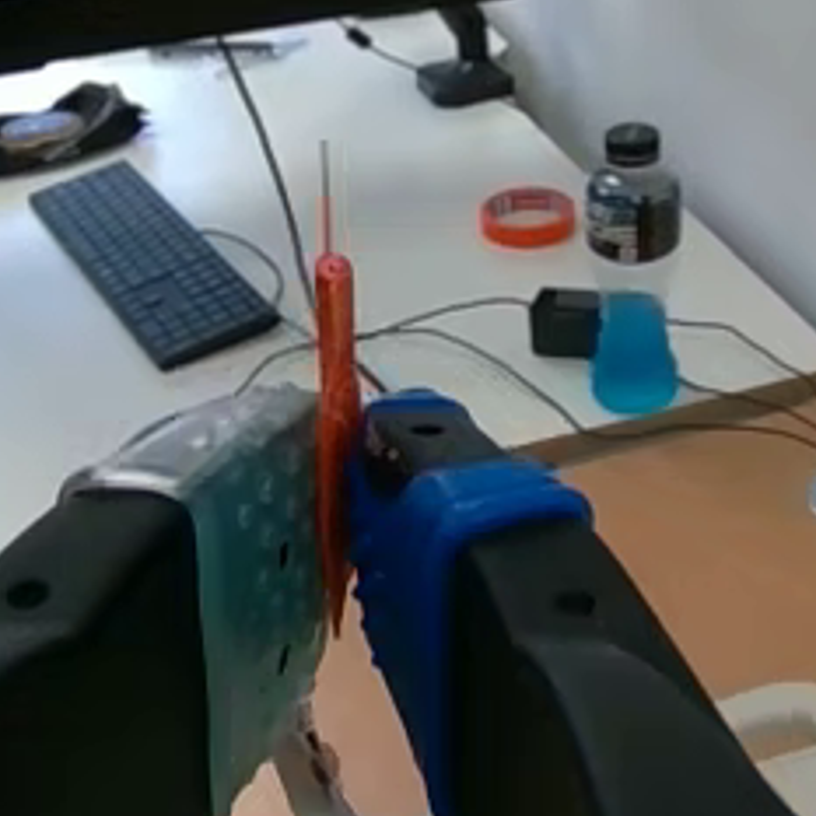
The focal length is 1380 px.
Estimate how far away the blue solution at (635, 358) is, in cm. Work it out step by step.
True size ≈ 9.6 cm
Edges: (635, 292), (635, 415)
Size in the image = 415 − 292 = 123 px
Distance = focal length × true size ÷ size in the image = 1380 × 9.6 ÷ 123 = 107.7 cm
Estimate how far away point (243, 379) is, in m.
1.134
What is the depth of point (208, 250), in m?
1.307
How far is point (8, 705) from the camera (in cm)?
7.9
